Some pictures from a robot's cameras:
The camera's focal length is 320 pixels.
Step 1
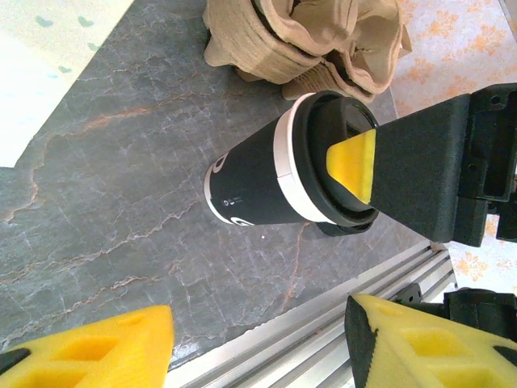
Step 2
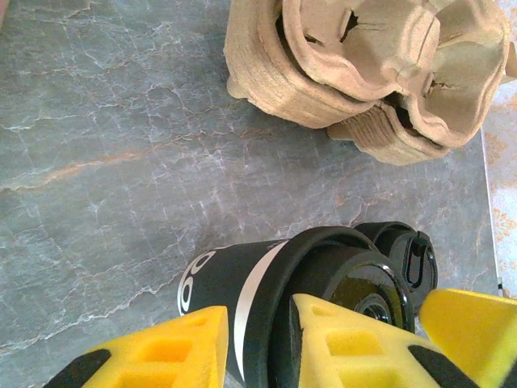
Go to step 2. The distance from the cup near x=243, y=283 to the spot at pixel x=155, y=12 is eight inches.
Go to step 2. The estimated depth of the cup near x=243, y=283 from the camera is five inches.
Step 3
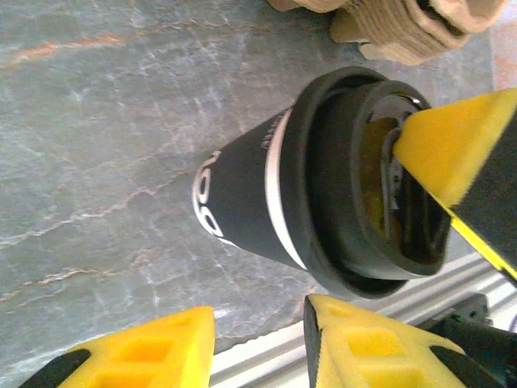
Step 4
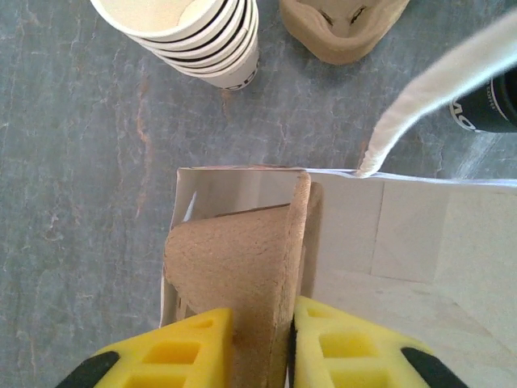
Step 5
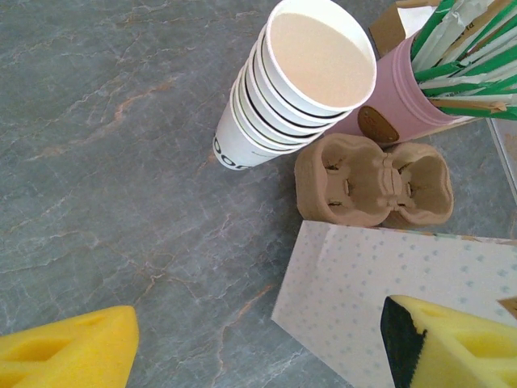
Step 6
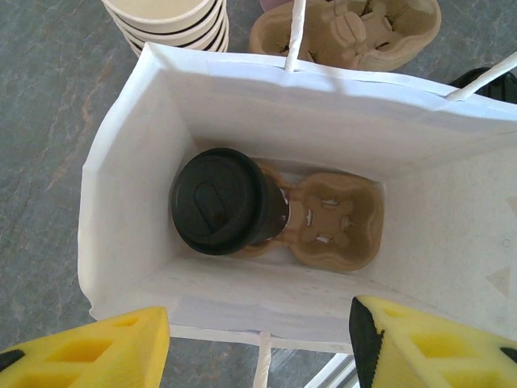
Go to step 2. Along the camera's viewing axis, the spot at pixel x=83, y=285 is seven inches out.
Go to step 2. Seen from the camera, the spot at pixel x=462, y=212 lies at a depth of seventeen inches.
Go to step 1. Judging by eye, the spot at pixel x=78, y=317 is seven inches from the camera.
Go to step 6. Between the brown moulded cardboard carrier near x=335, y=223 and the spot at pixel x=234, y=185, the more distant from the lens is the brown moulded cardboard carrier near x=335, y=223.
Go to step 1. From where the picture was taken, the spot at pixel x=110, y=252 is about eight inches away.
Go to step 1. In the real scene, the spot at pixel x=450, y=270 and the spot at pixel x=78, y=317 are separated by twenty-eight inches, point to point.
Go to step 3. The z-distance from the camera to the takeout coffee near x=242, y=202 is five inches.
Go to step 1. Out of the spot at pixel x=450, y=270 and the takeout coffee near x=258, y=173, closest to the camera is the takeout coffee near x=258, y=173.
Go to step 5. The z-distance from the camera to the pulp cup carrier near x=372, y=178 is fifteen inches.
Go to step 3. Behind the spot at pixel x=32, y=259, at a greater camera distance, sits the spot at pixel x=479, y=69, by twelve inches.
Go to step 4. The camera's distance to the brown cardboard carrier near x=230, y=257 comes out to four inches.
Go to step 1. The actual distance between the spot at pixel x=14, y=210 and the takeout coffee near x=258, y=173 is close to six inches.
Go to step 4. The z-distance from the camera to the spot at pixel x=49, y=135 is sixteen inches.
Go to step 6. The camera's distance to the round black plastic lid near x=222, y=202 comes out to ten inches.
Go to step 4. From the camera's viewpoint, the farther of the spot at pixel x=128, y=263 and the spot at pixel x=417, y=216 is the spot at pixel x=128, y=263.
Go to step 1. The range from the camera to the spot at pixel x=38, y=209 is seven inches.
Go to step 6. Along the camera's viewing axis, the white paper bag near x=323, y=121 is eight inches out.
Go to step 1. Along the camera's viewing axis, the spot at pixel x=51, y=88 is four inches out.
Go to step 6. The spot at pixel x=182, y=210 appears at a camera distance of ten inches.
